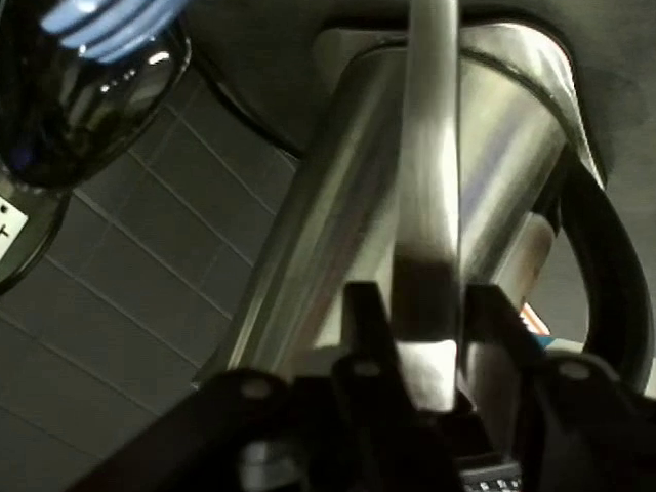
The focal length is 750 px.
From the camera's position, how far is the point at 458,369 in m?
0.159

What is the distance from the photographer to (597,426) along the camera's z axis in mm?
106

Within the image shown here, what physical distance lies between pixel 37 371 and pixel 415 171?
0.415 m

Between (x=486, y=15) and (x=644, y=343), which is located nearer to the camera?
(x=644, y=343)

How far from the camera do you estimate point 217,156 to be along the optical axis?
0.596m

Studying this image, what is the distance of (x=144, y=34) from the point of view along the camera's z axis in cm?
19.8

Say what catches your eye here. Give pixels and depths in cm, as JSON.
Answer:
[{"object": "silver knife", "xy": [432, 112], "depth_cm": 15.6}, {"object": "black spoon", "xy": [73, 91], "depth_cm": 19.9}]

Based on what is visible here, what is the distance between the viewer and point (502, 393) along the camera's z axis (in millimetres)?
144

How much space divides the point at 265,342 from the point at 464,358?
0.696 ft

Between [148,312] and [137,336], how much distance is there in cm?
2.0

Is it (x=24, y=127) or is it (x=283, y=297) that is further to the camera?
(x=283, y=297)

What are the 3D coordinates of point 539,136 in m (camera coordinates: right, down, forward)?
(0.114, -0.059, 0.413)

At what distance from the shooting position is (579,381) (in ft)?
0.413

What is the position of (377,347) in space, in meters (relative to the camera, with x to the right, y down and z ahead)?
(0.009, 0.018, 0.136)

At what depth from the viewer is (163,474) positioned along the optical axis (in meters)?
0.097

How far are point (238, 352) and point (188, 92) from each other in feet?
0.861

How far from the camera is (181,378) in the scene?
59.6 cm

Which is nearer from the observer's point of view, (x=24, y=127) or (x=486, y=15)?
(x=24, y=127)
